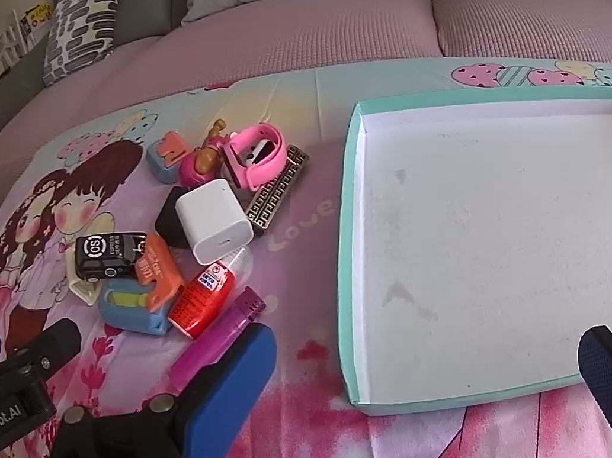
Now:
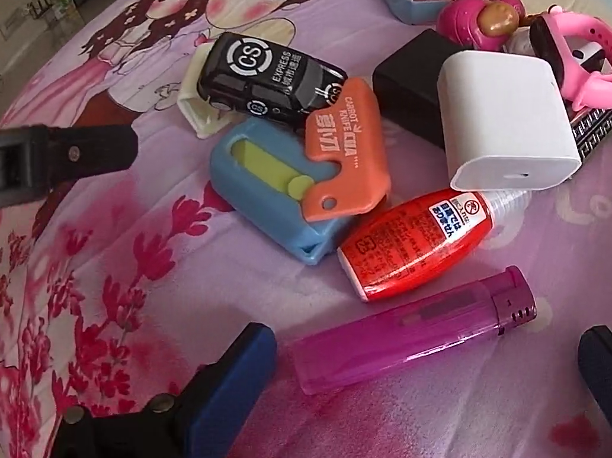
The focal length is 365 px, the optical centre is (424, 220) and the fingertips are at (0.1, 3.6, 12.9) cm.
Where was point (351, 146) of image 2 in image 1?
[157, 269]
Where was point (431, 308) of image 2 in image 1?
[216, 325]
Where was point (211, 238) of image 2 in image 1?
[117, 350]
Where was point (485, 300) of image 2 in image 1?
[237, 309]
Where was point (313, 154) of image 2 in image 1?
[143, 282]
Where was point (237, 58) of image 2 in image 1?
[90, 249]
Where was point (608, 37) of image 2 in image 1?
[268, 131]
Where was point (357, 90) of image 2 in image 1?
[152, 240]
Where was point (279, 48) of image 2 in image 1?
[107, 235]
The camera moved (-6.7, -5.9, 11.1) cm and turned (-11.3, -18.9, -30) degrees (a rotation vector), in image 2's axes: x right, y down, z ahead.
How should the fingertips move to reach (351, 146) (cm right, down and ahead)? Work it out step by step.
In image 1: (157, 269)
Lens distortion: too large to triangulate
Estimated depth ≈ 13.2 cm
Right of the camera = (x - centre x) * depth / focal length = (351 - 424) * 13.2 / 365 = -2.6 cm
Down from the camera = (y - centre y) * depth / focal length = (146 - 220) * 13.2 / 365 = -2.7 cm
From the fingertips = (right, down, depth) - fingertips = (-2.6, -2.7, 13.2) - (0.1, 3.6, 12.9) = (-2.7, -6.3, 0.3) cm
Between the fingers? no
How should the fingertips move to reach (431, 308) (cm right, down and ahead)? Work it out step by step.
In image 1: (216, 325)
Lens distortion: large, but it mostly cancels out here
With the camera's turn undone = (216, 325) rotated by (11.3, 18.9, 30) degrees = (348, 172)
Parallax in y = 172 - 308 = -136 px
Pixels from centre = 172 - 220 = -48 px
Depth = (focal length * move down - pixels from centre * move ahead) / parallax = (365 * (-5.9) - (-48) * 11.1) / (-136) = (-2153.5 - (-532.8)) / (-136) = -1620.7 / (-136) = 11.9 cm
Right of the camera = (x - centre x) * depth / focal length = (431 - 424) * 11.9 / 365 = 0.2 cm
Down from the camera = (y - centre y) * depth / focal length = (308 - 220) * 11.9 / 365 = 2.9 cm
From the fingertips = (right, down, depth) - fingertips = (0.2, 2.9, 11.9) - (0.1, 3.6, 12.9) = (0.1, -0.7, -1.0) cm
Between the fingers? yes
